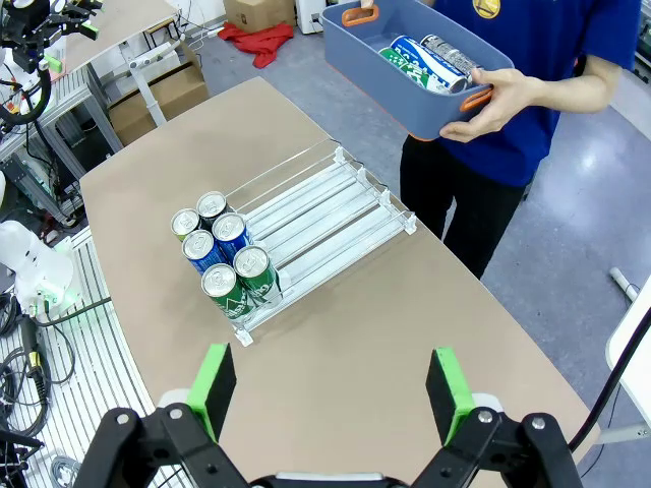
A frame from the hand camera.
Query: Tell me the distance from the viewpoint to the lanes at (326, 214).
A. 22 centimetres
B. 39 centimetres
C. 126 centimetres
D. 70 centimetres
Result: D
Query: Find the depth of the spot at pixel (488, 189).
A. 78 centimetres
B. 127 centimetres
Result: A
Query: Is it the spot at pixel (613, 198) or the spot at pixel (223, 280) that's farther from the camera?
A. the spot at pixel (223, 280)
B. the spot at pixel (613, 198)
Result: B
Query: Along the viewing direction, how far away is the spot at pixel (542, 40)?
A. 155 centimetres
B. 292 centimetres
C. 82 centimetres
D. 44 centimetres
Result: D
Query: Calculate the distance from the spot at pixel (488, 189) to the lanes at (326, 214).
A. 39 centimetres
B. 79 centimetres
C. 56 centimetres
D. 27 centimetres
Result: A
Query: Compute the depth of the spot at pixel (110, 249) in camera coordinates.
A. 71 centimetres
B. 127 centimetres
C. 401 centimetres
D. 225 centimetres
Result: A
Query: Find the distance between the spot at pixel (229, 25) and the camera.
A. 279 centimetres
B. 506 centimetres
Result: A
